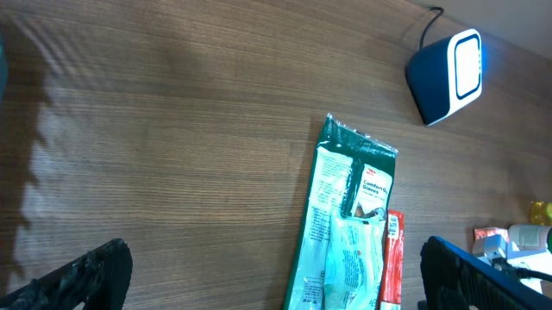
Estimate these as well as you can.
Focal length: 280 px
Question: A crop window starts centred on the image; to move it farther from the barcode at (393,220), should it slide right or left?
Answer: Left.

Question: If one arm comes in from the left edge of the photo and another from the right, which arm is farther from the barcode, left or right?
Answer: Left.

